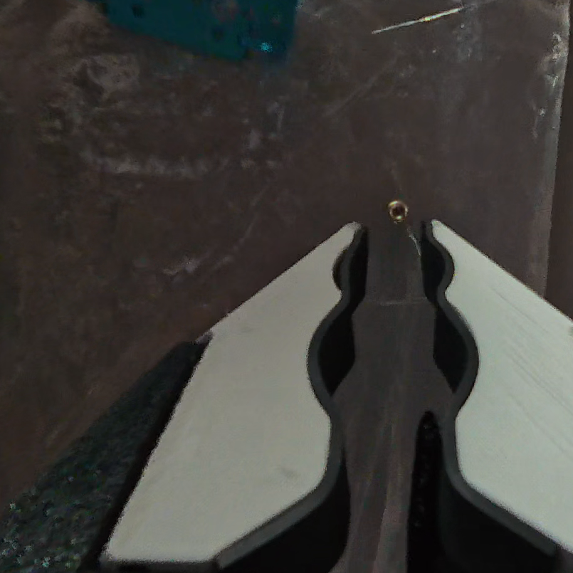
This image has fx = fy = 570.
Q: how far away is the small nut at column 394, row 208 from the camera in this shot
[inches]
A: 6.2 inches
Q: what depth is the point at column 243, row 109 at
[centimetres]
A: 16.4 centimetres
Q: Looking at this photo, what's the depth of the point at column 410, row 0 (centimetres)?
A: 15.0 centimetres
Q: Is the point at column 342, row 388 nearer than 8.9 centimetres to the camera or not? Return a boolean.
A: false
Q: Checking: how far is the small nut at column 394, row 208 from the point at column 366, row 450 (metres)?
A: 0.070 metres
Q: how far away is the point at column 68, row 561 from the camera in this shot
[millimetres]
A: 69 millimetres
